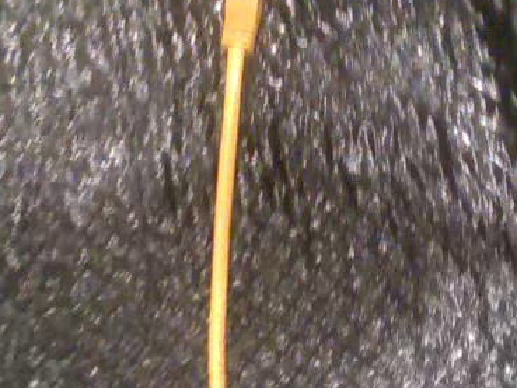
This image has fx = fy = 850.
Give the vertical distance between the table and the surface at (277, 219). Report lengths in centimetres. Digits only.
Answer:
0.0
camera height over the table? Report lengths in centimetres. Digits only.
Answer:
32.2
